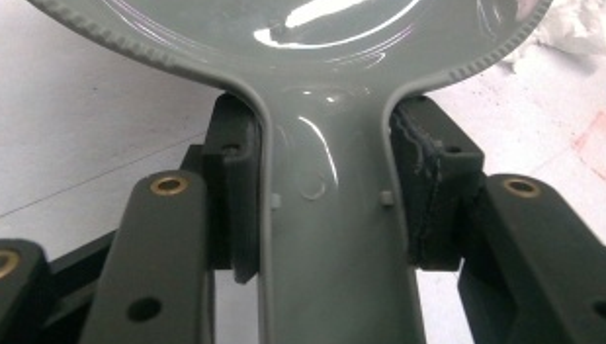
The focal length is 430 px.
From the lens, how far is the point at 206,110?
0.616 ft

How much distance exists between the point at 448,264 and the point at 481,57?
0.05m

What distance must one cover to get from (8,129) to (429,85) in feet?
0.52

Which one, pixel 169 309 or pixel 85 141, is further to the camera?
pixel 85 141

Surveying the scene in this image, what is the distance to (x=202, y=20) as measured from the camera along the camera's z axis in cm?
11.1

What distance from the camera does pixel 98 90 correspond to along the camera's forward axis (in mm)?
178

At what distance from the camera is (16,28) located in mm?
179

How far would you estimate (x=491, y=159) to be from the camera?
217 mm

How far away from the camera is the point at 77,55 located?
0.18 m

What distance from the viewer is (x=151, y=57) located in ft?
0.29

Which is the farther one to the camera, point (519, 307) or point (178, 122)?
point (178, 122)

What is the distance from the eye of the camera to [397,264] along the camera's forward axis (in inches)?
3.42

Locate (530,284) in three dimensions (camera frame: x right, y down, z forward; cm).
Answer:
(3.2, 1.6, 6.1)

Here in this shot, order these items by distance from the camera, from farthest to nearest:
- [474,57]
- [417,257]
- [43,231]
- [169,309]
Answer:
1. [43,231]
2. [474,57]
3. [417,257]
4. [169,309]

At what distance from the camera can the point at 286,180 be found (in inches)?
3.64

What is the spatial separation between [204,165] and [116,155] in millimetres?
106

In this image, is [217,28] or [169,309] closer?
[169,309]

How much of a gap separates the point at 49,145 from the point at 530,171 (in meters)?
0.23

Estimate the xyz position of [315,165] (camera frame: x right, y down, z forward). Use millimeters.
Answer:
(3, -2, 94)

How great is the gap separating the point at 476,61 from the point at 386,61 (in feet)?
0.07

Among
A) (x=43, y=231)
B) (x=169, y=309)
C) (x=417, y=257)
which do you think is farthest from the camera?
(x=43, y=231)

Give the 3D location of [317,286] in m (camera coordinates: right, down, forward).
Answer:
(0.003, 0.023, 0.085)

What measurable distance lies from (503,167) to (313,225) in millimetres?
162
